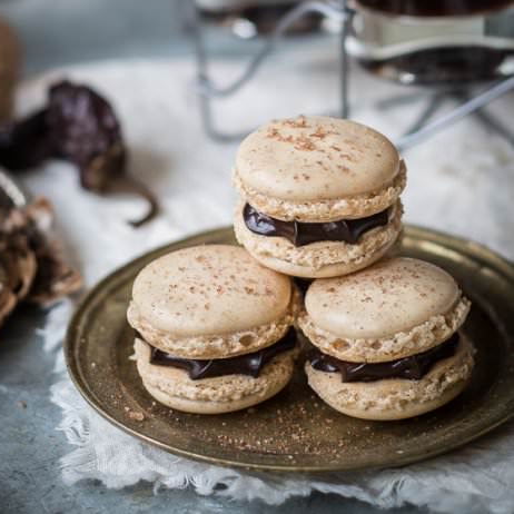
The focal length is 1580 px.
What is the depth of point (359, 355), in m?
0.42
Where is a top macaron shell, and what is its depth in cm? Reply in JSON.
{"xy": [384, 310], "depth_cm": 41.5}
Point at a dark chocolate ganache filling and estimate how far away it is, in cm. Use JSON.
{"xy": [227, 364], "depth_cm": 42.8}
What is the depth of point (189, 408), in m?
0.43
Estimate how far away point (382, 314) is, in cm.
41.5
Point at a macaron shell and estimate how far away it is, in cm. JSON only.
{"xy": [395, 389], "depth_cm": 41.9}
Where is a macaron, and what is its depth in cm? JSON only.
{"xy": [387, 339], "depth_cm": 41.5}
